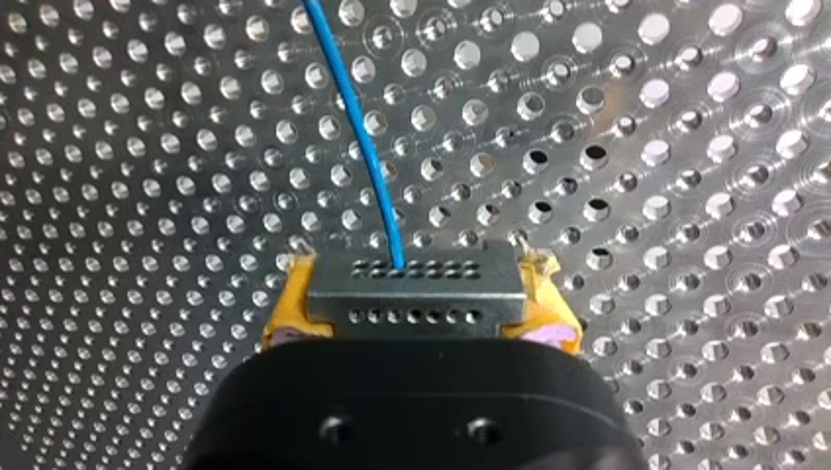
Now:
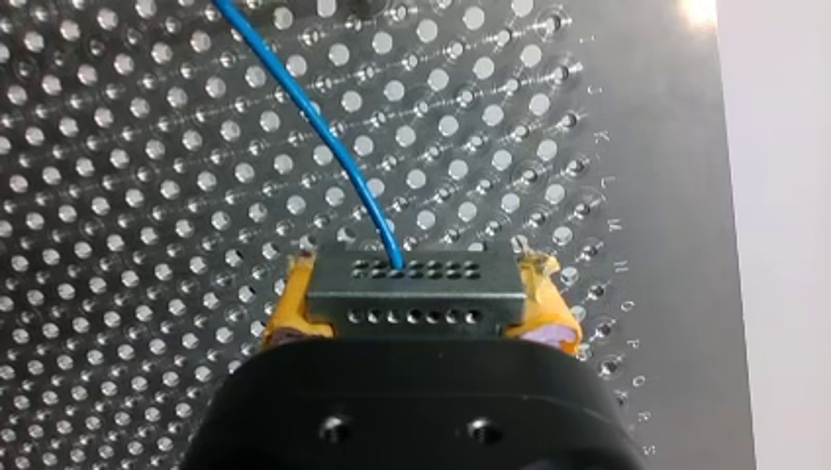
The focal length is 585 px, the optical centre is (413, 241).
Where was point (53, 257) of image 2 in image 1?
[649, 96]
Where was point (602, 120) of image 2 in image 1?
out of view
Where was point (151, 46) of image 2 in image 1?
out of view
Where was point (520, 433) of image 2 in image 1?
on the gripper
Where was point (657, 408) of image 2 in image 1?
out of view
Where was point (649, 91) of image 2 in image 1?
out of view
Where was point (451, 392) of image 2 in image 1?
on the gripper
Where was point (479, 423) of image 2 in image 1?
on the gripper
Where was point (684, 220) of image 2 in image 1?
out of view
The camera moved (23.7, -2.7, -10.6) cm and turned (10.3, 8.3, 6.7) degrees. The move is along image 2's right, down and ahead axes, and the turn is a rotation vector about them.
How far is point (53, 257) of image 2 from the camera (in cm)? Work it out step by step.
In image 1: (649, 96)
Lens distortion: small
Without the rotation = (649, 96) rotated by (-10.3, -8.3, -6.7) degrees = (539, 188)
Parallax in x = 539 − 53 = 486 px
Pixels from centre = 539 − 413 = 126 px
Depth = (focal length × move right − pixels from centre × move ahead) ÷ parallax = (585 × 23.7 − 126 × (-10.6)) ÷ 486 = (13864.5 − (-1335.6)) ÷ 486 = 15200.1 ÷ 486 = 31.3 cm
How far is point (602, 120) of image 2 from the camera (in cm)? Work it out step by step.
In image 1: out of view, so can't triangulate
Depth by eye ≈ 25.2 cm
